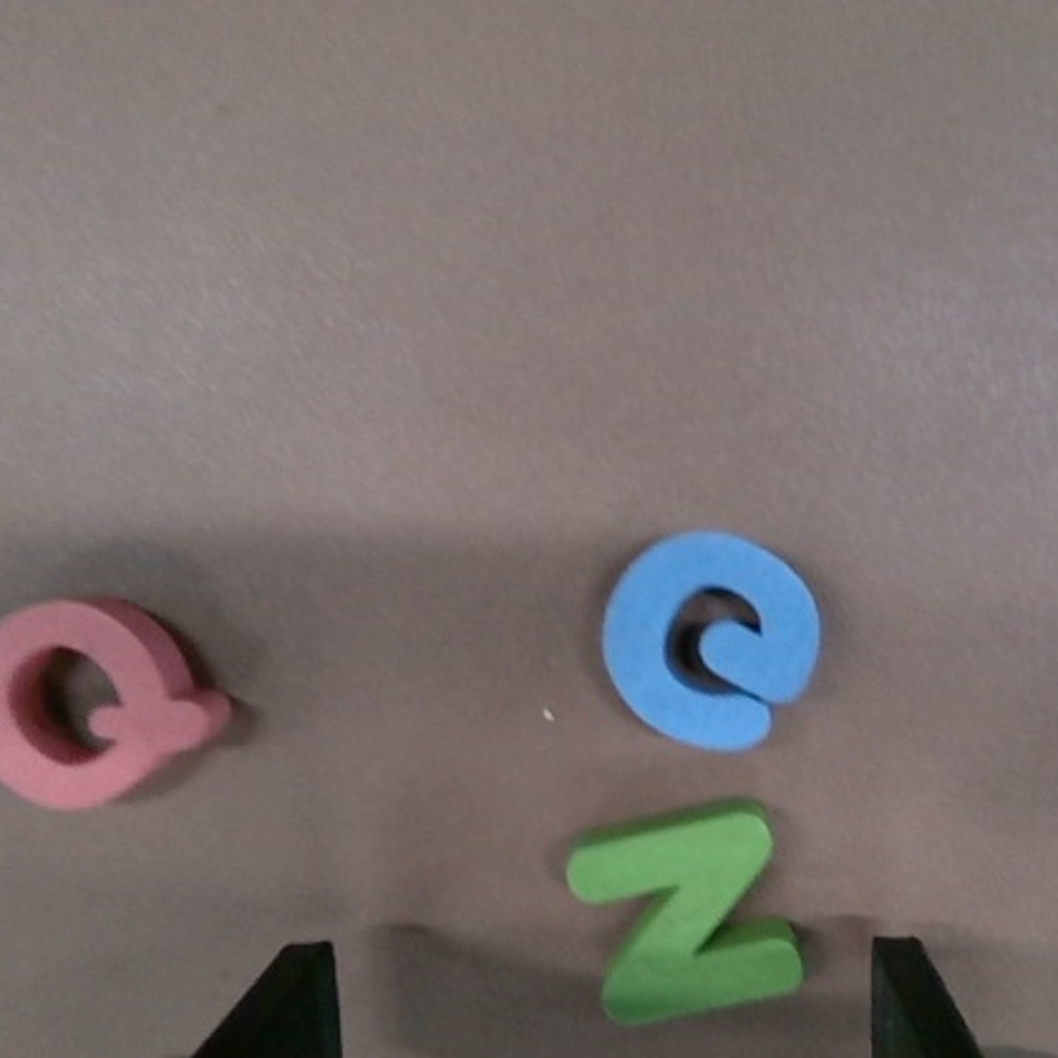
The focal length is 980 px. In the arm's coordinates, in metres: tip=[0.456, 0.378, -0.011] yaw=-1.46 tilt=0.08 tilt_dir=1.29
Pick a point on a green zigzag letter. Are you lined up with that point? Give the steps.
Green zigzag letter: at (688, 963)
Where the gripper would land: (603, 963)
Offset right in the picture ≈ 0.016 m
Offset up in the picture ≈ 0.005 m
Picture right, in the arm's axes = (cos(yaw), sin(yaw)) = (cos(-1.46), sin(-1.46)) = (0.111, -0.994)
Picture up, in the arm's axes = (-sin(yaw), cos(yaw)) = (0.994, 0.111)
Move = offset right × picture right + offset up × picture up = 0.016 × (0.111, -0.994) + 0.005 × (0.994, 0.111) = (0.007, -0.015) m
Target = tip + move = (0.456, 0.378) + (0.007, -0.015) = (0.463, 0.363) m
Distance to move = √(0.007² + (-0.015)²) = 0.017 m
Lined up (within 0.02 m)? 0.017 < 0.02, so yes
